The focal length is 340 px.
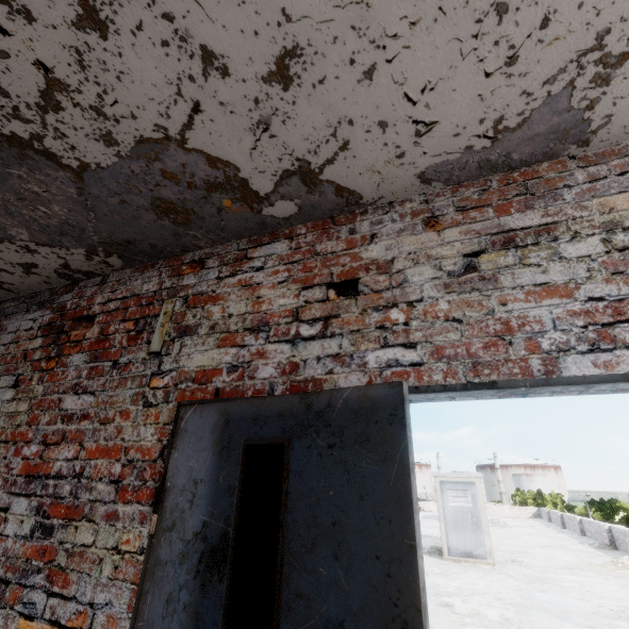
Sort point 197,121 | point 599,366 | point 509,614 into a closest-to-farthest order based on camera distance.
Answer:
point 599,366, point 197,121, point 509,614

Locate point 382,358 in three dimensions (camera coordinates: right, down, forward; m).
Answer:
(0.29, 0.18, 1.46)

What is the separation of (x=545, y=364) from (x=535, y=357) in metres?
0.04

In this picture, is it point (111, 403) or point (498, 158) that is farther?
point (111, 403)

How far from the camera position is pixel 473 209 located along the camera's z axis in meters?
1.60

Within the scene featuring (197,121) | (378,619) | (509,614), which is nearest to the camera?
(378,619)

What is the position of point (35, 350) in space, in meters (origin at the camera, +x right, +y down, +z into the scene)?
(-2.04, 0.26, 2.50)

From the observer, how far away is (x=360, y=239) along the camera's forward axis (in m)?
1.78

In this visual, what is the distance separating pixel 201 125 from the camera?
1.45m

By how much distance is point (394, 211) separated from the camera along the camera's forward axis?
1.78m

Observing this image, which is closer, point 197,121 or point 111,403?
point 197,121

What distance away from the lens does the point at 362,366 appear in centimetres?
148

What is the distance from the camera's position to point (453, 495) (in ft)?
35.0

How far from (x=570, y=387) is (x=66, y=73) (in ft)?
7.17

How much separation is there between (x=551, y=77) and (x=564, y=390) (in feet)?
3.74

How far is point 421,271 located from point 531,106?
0.76m

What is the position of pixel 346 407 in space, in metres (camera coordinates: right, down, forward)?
(0.12, 0.34, 1.25)

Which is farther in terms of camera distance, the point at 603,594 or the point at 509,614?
the point at 603,594

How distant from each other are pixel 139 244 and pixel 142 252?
0.32ft

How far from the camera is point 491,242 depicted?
1497 mm

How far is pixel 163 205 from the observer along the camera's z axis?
1.90 m

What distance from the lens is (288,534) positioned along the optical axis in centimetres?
118

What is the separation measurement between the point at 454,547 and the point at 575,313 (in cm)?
1163
